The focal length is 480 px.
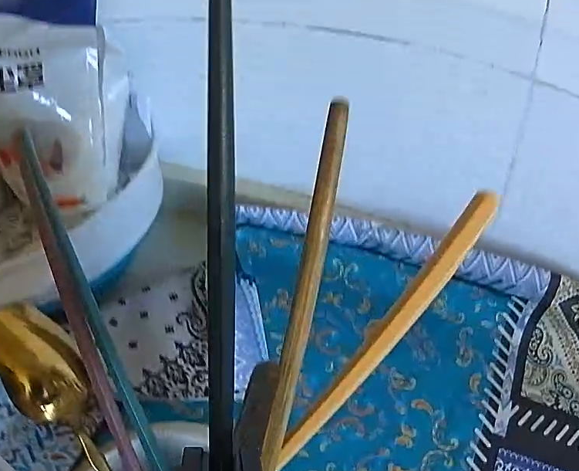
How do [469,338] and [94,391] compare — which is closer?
[94,391]

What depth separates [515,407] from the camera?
0.271 m

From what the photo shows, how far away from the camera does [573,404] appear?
0.271 m

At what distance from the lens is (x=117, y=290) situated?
327mm

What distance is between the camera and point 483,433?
0.851ft

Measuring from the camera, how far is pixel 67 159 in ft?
0.777

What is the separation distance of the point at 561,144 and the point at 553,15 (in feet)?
0.242

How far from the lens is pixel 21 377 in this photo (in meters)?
0.145

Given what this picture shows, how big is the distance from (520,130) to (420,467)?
200 mm

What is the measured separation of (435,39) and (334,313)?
0.629 ft

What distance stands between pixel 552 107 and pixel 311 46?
13.9 centimetres

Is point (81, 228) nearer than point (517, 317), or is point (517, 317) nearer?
point (81, 228)

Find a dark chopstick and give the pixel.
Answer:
(222,184)

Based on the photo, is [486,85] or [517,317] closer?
[486,85]

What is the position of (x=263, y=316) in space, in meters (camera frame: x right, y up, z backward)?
(-0.018, -0.056, -0.323)

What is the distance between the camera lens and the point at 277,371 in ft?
0.448

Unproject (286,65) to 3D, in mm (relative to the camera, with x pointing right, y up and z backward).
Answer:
(1, 106, -283)

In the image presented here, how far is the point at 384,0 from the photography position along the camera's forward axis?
0.231 meters
